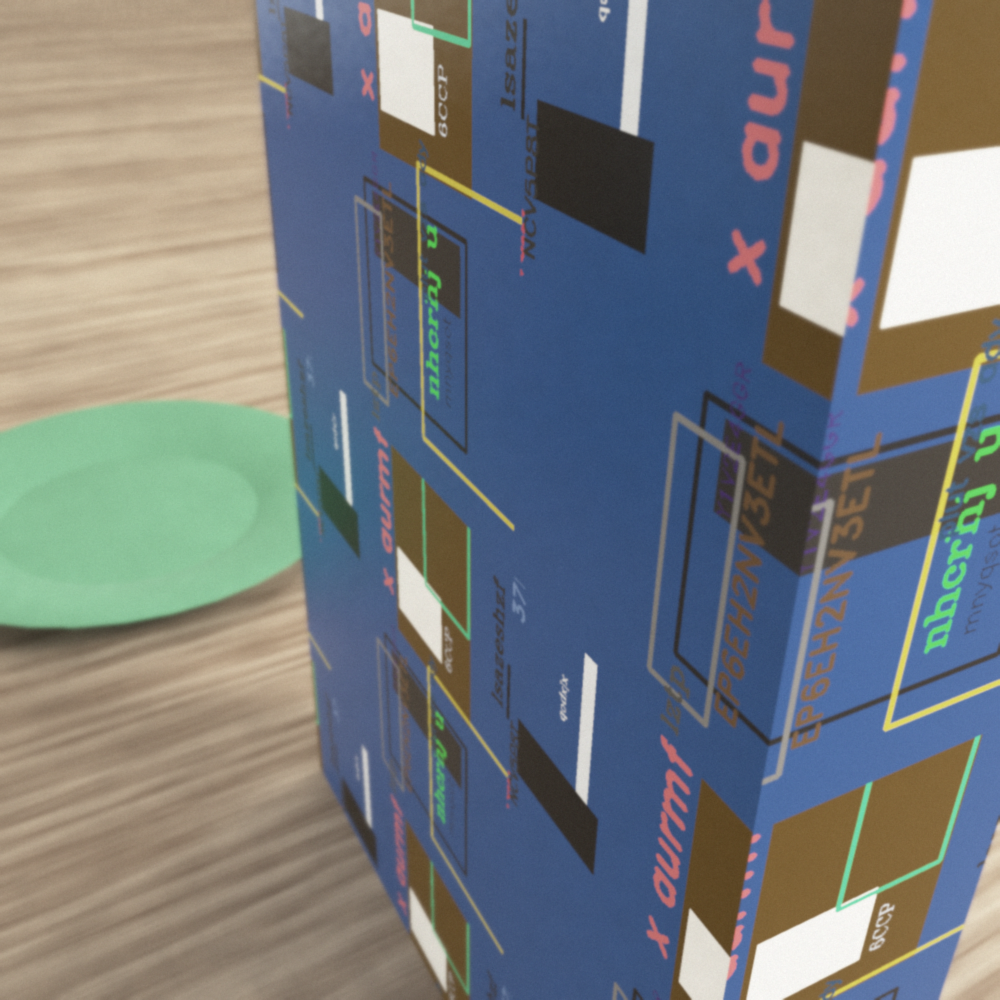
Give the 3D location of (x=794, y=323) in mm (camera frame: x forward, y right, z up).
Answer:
(114, 30, 18)

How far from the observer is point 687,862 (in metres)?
0.160

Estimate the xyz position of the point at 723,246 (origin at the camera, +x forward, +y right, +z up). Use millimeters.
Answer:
(122, 24, 28)

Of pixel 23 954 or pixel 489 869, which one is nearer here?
pixel 489 869

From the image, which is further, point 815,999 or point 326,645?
point 326,645

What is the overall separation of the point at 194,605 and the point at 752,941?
1.008ft

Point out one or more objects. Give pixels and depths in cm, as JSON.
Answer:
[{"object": "plate", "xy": [142, 510], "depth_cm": 50.1}]

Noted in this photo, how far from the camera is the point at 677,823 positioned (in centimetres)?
16.0

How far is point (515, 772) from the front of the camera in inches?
8.34

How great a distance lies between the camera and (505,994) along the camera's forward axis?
247 mm

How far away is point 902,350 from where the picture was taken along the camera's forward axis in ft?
0.372

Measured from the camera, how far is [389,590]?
257 mm

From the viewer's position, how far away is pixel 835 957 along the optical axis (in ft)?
0.558

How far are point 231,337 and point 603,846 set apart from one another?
560mm

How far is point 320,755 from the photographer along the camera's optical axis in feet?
1.192

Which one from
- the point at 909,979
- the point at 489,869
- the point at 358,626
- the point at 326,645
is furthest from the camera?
the point at 326,645

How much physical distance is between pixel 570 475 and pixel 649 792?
4.8 centimetres

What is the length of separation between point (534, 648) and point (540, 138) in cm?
8.4
